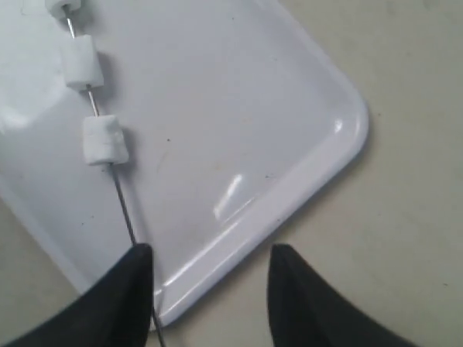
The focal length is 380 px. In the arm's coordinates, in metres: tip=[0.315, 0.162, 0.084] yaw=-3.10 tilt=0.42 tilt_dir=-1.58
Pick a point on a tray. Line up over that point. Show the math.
Tray: pixel (238, 114)
Where the gripper would land: (205, 235)
Gap right in the image ≈ 0.019 m
Gap up in the image ≈ 0.072 m
Image right, in the arm's axes = (cos(yaw), sin(yaw)) = (cos(-3.10), sin(-3.10)) = (-0.999, -0.042)
Image up, in the arm's axes = (-sin(yaw), cos(yaw)) = (0.042, -0.999)
Move = gap right · image right + gap up · image up = 0.019 · (-0.999, -0.042) + 0.072 · (0.042, -0.999) = (-0.016, -0.073) m
Goal = tip + move = (0.315, 0.162) + (-0.016, -0.073) = (0.299, 0.089) m
Distance to move = √((-0.016)² + (-0.073)²) = 0.075 m
Lined up before the move (within 0.02 m)? 0.075 ≥ 0.02, so no
